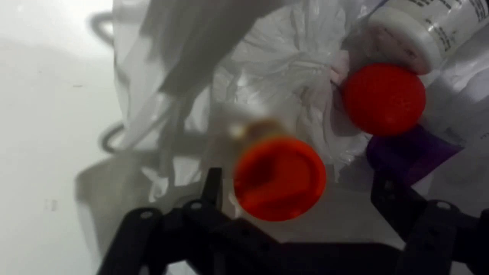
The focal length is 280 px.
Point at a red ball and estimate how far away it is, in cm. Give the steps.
Pixel: (383, 99)
Edge pixels: (383, 63), (383, 136)
Apparent span = 136 − 63 = 73 px
Physical span ≈ 4.3 cm
Depth = focal length × physical span / apparent span = 280 × 4.3 / 73 = 16.5 cm
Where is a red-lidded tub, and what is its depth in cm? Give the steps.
Pixel: (281, 179)
Edge pixels: (249, 213), (299, 140)
Apparent span = √((299 − 249)² + (213 − 140)²) = 88 px
Physical span ≈ 4.7 cm
Depth = focal length × physical span / apparent span = 280 × 4.7 / 88 = 15.0 cm
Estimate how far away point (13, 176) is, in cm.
19.1
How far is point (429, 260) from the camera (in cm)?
7.8
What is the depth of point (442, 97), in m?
0.20
